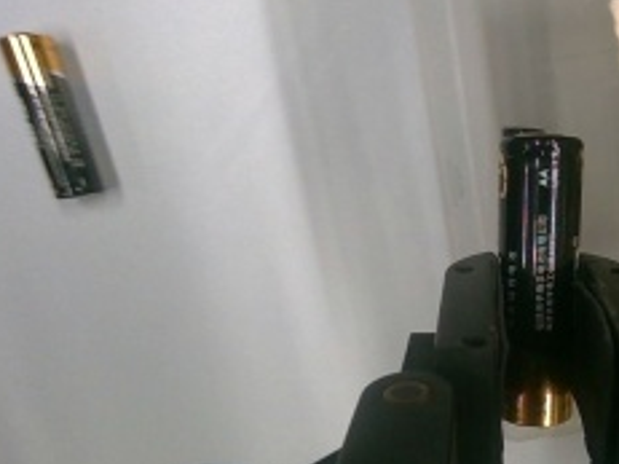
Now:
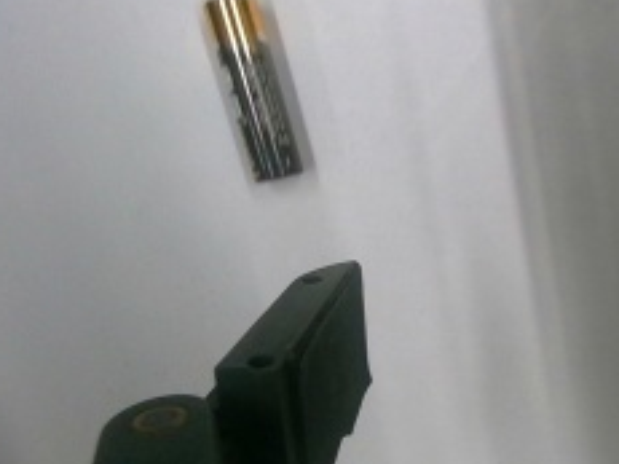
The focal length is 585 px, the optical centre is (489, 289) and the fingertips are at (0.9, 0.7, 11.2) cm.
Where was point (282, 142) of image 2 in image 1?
[76, 165]
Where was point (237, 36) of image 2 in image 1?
[30, 71]
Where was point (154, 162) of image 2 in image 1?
out of view
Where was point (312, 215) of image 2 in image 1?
[118, 229]
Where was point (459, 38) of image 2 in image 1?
[248, 75]
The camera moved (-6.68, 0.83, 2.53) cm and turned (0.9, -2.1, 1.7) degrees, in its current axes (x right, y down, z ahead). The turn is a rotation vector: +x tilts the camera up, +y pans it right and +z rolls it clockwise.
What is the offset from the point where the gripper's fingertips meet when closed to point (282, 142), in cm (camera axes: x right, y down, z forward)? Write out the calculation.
Same point in image 1: (76, 165)
Lens distortion: small
Corrected for the turn = (76, 165) rotated by (-0.9, 2.1, -1.7) degrees = (105, 189)
Parallax in x = 105 − 282 = -177 px
Pixels from centre = 105 − 489 = -384 px
Depth = (focal length × move right − pixels from centre × move ahead) ÷ parallax = (585 × (-6.68) − (-384) × 2.53) ÷ (-177) = (-3907.8 − (-971.52)) ÷ (-177) = -2936.28 ÷ (-177) = 16.6 cm
Right of the camera = (x − centre x) × depth ÷ focal length = (282 − 489) × 16.6 ÷ 585 = -5.9 cm
Down from the camera = (y − centre y) × depth ÷ focal length = (142 − 289) × 16.6 ÷ 585 = -4.2 cm
From the fingertips = (right, down, depth) − fingertips = (-5.9, -4.2, 16.6) − (0.9, 0.7, 11.2) = (-6.8, -4.9, 5.4) cm
Would the fingertips close on that exact spot? no
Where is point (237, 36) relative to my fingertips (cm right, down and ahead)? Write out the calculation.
Same point in image 1: (30, 71)
Lens distortion: small
Corrected for the turn = (30, 71) rotated by (-0.9, 2.1, -1.7) degrees = (60, 100)
Parallax in x = 60 − 237 = -177 px
Pixels from centre = 60 − 489 = -429 px
Depth = (focal length × move right − pixels from centre × move ahead) ÷ parallax = (585 × (-6.68) − (-429) × 2.53) ÷ (-177) = (-3907.8 − (-1085.37)) ÷ (-177) = -2822.43 ÷ (-177) = 15.9 cm
Right of the camera = (x − centre x) × depth ÷ focal length = (237 − 489) × 15.9 ÷ 585 = -6.8 cm
Down from the camera = (y − centre y) × depth ÷ focal length = (36 − 289) × 15.9 ÷ 585 = -6.9 cm
From the fingertips = (right, down, depth) − fingertips = (-6.8, -6.9, 15.9) − (0.9, 0.7, 11.2) = (-7.7, -7.6, 4.7) cm
Would the fingertips close on that exact spot? no
